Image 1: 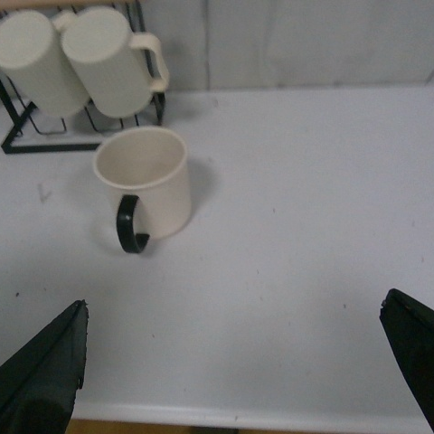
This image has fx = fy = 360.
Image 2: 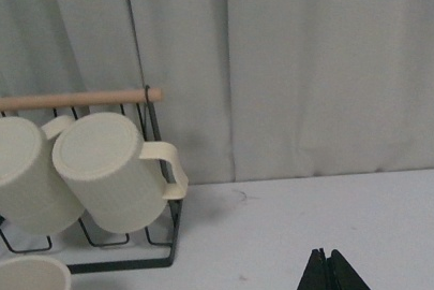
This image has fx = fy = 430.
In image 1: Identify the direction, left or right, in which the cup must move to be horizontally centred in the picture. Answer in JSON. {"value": "right"}
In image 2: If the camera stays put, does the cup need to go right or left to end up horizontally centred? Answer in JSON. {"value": "right"}
